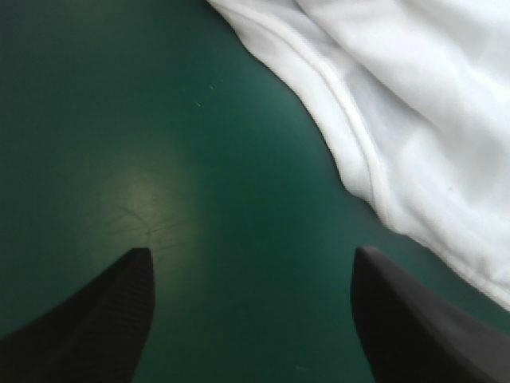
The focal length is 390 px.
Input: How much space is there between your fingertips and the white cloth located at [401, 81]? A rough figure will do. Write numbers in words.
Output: Fourteen centimetres
